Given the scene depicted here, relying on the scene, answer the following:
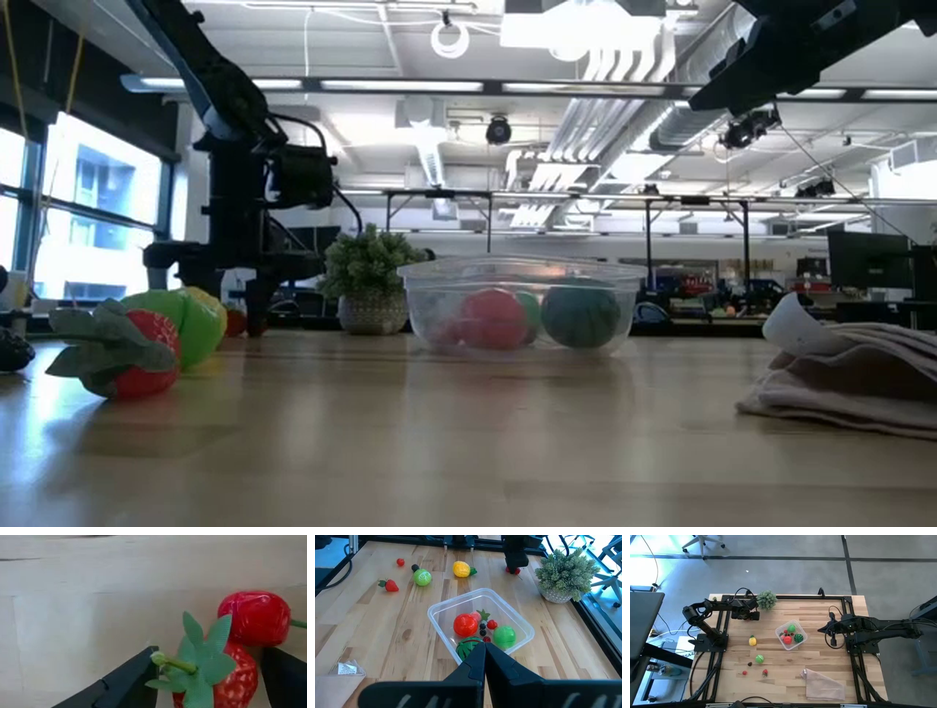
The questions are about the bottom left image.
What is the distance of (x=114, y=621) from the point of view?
0.119 meters

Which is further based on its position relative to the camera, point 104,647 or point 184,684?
point 104,647

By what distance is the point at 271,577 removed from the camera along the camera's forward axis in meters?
0.103

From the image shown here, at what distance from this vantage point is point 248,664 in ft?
0.292

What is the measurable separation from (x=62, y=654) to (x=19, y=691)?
0.029m

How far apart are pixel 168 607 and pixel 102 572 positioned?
3.2 centimetres

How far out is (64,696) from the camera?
0.129m

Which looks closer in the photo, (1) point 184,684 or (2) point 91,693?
(2) point 91,693

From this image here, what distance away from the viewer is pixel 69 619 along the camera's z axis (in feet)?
0.401

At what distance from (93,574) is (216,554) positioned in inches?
2.09

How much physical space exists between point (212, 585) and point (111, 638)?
5.0 cm

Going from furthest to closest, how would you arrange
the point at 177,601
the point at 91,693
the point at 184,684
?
the point at 177,601
the point at 184,684
the point at 91,693

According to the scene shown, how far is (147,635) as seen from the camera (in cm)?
11.7

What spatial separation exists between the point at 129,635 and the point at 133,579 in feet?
0.079

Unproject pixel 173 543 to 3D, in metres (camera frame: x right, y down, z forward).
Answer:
(0.008, -0.032, 0.109)

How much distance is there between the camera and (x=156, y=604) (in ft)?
0.376

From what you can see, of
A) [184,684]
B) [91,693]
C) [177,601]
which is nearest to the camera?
[91,693]

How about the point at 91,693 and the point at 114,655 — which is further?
the point at 114,655

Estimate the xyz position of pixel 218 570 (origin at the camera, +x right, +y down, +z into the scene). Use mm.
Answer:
(27, -21, 107)

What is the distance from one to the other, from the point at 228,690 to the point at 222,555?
5.4 centimetres

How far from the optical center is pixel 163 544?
110 mm

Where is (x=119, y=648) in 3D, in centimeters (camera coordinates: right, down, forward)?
(-1.4, 1.2, 12.0)

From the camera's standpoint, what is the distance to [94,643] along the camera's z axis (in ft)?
0.401
